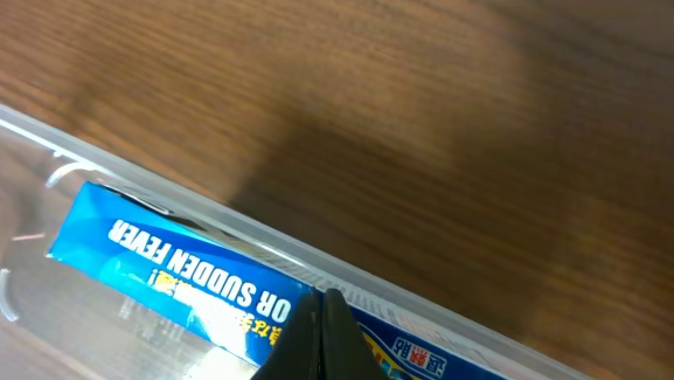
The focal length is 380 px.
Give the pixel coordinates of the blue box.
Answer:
(185,281)

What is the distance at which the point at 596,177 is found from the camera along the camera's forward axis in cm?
19.4

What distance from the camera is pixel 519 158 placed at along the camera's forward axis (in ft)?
0.653

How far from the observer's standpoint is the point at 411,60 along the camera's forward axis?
211 mm

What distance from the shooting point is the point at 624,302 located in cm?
18.6

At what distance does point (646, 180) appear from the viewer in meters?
0.192

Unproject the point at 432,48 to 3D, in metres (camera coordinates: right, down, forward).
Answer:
(0.053, -0.078, 0.211)

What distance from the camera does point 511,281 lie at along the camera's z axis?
0.192 m

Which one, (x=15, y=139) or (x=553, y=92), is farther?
(x=15, y=139)

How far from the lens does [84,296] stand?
211mm

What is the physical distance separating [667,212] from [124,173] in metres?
0.288

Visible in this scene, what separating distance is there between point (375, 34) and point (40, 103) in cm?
21.5

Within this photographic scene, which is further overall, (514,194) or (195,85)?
(195,85)

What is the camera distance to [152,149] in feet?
0.720

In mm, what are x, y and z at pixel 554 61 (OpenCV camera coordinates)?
(115, -68, 204)

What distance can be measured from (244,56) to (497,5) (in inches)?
5.72

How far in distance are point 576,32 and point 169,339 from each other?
0.274 meters
